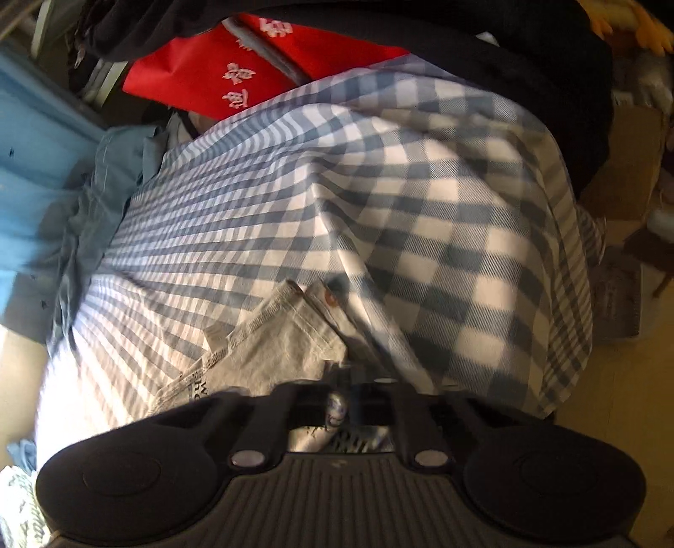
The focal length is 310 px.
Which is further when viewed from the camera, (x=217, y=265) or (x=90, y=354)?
(x=90, y=354)

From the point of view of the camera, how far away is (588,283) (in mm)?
312

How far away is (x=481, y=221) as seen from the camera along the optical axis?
171 mm

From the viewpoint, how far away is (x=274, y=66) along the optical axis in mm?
362

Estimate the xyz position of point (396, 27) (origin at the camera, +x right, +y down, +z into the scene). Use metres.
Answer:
(0.054, -0.255, 0.215)

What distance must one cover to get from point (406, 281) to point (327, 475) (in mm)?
148

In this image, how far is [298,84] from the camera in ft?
1.30

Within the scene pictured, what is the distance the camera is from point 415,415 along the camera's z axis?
75 millimetres

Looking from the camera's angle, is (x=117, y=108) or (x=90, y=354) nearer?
(x=90, y=354)

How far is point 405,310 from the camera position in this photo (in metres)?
0.18

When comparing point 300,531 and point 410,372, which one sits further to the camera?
point 410,372

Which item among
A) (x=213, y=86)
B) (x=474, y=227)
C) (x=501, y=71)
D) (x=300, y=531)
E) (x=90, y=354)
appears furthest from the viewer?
(x=90, y=354)

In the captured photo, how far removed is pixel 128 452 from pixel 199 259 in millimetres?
326

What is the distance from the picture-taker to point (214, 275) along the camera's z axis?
1.005 feet

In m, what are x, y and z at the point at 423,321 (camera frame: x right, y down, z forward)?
(0.047, 0.016, 0.172)

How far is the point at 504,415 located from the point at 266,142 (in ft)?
1.41

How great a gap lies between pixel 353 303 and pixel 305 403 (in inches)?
4.06

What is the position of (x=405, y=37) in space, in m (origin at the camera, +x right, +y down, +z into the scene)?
(0.063, -0.252, 0.225)

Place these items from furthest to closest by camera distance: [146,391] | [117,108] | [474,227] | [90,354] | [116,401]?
[117,108]
[90,354]
[116,401]
[146,391]
[474,227]

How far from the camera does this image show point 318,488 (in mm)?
49

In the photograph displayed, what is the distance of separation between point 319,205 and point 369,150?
0.248ft

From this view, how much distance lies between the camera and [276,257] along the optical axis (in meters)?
0.27

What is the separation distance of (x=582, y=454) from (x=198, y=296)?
0.33 metres
